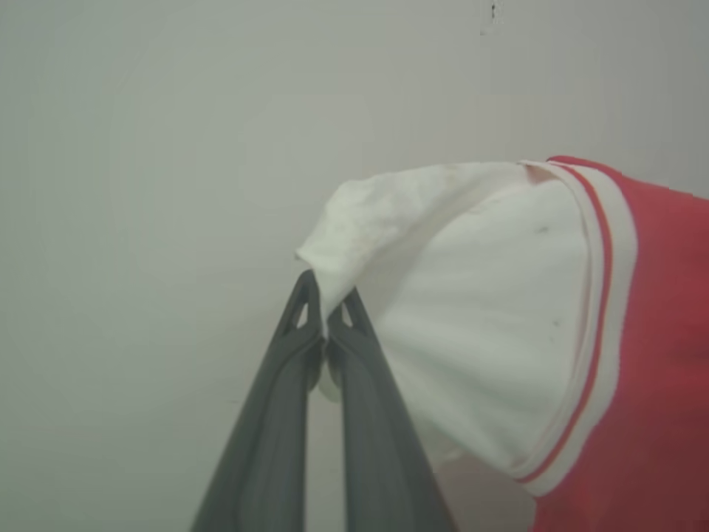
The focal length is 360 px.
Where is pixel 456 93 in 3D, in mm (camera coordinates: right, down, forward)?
(108, -184, 383)

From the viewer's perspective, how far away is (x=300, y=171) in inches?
14.59

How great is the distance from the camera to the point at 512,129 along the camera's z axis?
15.79 inches

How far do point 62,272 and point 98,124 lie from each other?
153 millimetres

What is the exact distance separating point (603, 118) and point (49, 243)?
1.980ft

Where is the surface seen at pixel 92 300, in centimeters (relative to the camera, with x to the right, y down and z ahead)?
(-27.1, 3.6, 35.6)

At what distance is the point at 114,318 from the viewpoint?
0.367 meters

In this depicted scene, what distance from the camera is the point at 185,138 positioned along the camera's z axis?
0.329m

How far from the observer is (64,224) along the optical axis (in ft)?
1.067

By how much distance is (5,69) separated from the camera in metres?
0.282

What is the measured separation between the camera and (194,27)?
0.314 meters

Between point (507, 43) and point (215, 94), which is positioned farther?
point (507, 43)

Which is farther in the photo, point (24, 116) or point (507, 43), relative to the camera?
point (507, 43)

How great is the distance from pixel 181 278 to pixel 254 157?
0.487 ft

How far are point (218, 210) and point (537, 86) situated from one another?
368 mm

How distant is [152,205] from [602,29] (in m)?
0.518

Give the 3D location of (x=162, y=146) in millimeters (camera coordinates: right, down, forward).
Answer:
(-181, -112, 325)

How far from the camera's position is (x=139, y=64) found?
30.7 centimetres

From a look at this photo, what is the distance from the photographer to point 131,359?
0.386m

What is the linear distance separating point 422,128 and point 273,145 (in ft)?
0.519
